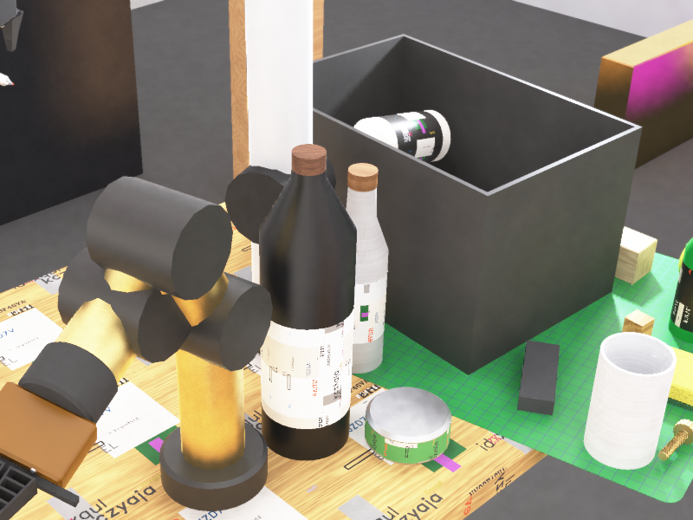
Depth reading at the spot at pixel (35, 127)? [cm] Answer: 326.4 cm
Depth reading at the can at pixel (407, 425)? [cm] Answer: 106.0 cm
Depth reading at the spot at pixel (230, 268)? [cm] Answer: 136.2 cm
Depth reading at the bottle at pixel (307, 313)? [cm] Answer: 97.5 cm
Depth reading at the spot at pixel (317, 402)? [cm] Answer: 103.0 cm
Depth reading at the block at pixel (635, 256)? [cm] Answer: 133.5 cm
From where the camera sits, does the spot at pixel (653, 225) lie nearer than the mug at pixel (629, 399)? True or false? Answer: false
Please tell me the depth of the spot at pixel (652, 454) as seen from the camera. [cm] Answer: 107.3 cm
